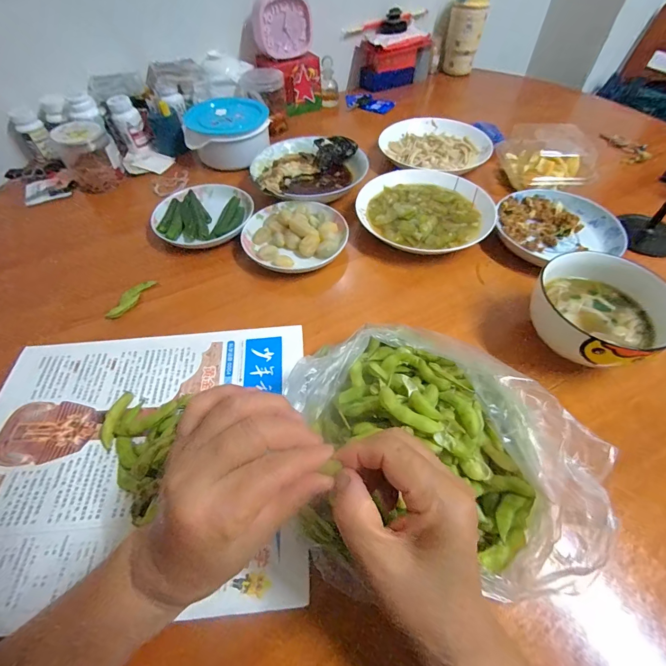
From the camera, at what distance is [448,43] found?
955 mm

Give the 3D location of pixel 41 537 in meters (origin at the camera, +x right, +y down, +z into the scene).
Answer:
(-0.255, 0.178, 0.303)

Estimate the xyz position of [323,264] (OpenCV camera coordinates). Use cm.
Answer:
(-1.4, -9.7, 49.1)

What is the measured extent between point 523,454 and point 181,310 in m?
0.423

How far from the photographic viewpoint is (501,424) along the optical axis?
0.300 meters

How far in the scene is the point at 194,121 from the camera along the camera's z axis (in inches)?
25.80

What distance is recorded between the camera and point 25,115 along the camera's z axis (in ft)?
2.303

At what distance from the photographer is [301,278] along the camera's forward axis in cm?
49.4

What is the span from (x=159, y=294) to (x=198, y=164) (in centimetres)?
37.7

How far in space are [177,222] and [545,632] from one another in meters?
0.631

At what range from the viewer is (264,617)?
269mm

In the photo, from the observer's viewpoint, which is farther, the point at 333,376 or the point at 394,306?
the point at 394,306

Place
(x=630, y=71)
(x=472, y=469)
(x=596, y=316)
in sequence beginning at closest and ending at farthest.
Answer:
(x=472, y=469), (x=596, y=316), (x=630, y=71)

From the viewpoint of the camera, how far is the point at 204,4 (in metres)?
0.954

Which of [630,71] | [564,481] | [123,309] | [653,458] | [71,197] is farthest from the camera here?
[630,71]

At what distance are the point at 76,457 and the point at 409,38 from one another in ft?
3.562

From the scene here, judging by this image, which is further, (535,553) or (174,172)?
(174,172)

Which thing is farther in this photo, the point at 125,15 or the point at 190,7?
the point at 190,7

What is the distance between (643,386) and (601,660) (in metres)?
0.268

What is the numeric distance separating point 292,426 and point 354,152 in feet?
1.861

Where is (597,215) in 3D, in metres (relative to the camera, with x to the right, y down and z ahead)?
(0.407, -0.181, 0.536)

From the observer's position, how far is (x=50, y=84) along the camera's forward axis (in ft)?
2.425

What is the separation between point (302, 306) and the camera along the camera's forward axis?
462mm
